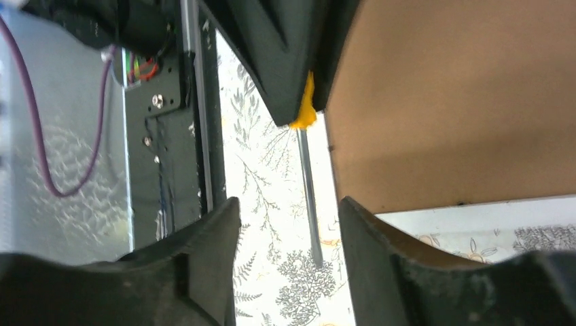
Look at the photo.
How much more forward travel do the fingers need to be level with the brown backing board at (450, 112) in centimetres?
Close to 8.5 centimeters.

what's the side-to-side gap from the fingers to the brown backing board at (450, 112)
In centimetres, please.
Roughly 11.7 centimeters right.

